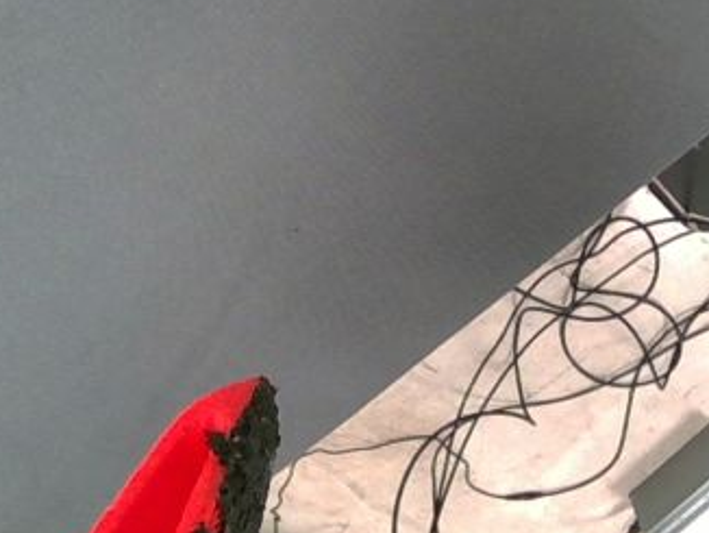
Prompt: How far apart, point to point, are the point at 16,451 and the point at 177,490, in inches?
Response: 9.5

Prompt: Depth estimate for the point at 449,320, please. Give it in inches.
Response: 10.5

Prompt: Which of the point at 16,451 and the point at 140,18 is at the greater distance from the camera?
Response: point at 16,451

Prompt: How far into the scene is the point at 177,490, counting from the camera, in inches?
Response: 3.1

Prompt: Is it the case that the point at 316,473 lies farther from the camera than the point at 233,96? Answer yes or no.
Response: Yes.

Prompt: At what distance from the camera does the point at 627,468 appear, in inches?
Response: 56.5

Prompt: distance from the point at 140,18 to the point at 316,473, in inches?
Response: 50.9

